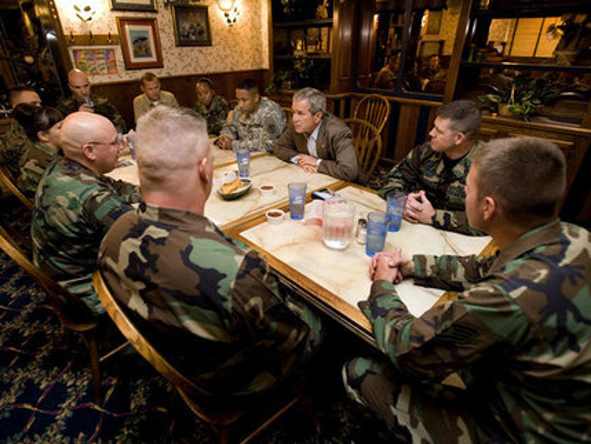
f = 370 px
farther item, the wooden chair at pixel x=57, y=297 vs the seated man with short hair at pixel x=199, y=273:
wooden chair
